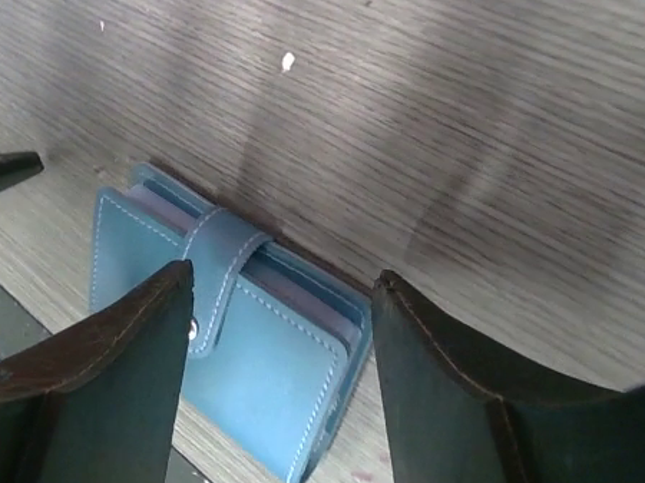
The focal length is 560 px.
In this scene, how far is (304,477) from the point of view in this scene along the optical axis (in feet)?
0.622

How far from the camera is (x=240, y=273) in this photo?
16.9 cm

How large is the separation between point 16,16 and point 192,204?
11.5cm

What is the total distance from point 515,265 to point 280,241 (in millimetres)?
73

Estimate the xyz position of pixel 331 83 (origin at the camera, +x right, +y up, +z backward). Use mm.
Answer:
(2, 43, -150)

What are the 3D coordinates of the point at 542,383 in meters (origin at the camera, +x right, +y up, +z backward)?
(0.028, -0.018, -0.075)

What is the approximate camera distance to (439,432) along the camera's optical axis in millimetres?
80

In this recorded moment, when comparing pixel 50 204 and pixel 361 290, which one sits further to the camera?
pixel 50 204

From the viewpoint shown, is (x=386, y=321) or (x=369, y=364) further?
(x=369, y=364)

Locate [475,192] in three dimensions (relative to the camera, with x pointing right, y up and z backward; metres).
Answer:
(0.037, 0.012, -0.140)

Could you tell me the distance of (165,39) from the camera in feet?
0.579

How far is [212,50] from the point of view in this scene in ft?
0.550

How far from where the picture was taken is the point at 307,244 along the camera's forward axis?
0.175 metres

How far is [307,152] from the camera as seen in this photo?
0.163 metres

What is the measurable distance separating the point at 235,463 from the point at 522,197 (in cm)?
17.0

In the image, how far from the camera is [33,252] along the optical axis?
274 mm

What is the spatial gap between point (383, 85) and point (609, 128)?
53 mm

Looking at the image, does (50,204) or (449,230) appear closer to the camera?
(449,230)

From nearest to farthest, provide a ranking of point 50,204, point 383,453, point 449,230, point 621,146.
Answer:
point 621,146
point 449,230
point 383,453
point 50,204

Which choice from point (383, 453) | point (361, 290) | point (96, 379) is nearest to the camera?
point (96, 379)

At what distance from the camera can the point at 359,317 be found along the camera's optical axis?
16.5 centimetres

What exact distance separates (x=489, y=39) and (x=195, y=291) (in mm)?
110
